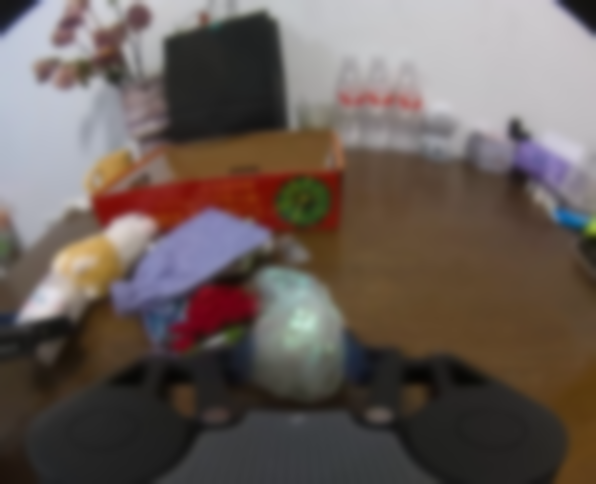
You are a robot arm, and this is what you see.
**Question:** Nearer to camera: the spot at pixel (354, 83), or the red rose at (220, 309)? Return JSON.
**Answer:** {"result": "red rose at (220, 309)"}

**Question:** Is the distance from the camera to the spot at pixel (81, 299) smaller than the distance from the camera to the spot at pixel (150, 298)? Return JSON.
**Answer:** {"result": false}

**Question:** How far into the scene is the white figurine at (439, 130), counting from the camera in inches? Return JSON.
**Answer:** {"result_in": 19.4}

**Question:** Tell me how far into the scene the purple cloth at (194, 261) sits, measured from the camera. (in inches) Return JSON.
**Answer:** {"result_in": 8.4}

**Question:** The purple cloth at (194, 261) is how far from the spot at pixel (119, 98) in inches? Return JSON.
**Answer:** {"result_in": 30.0}

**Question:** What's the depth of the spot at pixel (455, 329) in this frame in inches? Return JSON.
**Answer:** {"result_in": 7.4}

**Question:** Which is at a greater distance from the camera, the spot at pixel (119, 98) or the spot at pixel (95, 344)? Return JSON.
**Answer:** {"result": "spot at pixel (119, 98)"}

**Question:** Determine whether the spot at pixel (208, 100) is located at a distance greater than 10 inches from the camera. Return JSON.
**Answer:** {"result": true}

